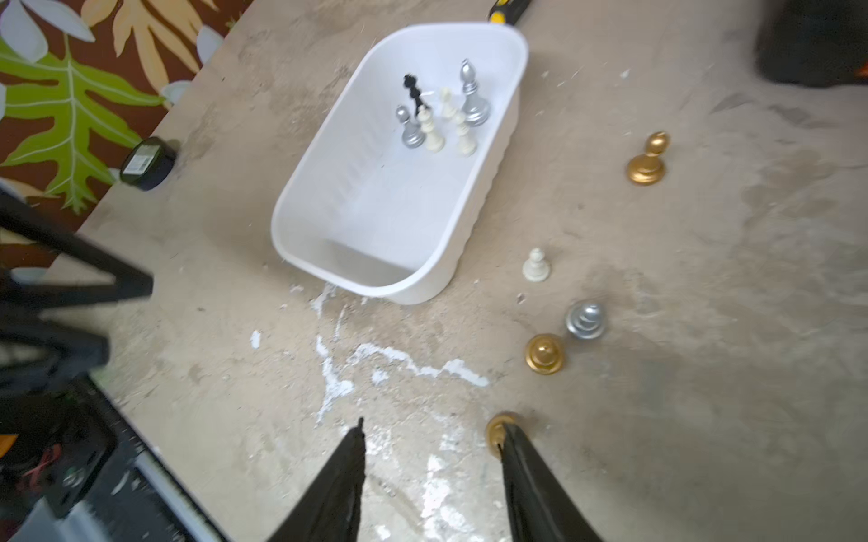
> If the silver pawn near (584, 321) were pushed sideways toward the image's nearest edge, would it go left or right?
right
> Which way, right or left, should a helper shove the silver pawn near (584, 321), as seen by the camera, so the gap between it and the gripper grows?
right
